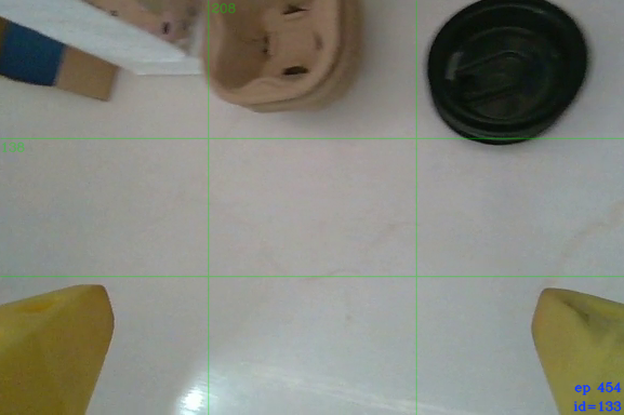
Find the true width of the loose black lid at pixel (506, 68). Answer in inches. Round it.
4 inches
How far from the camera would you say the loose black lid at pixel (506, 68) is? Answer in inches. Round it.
10 inches
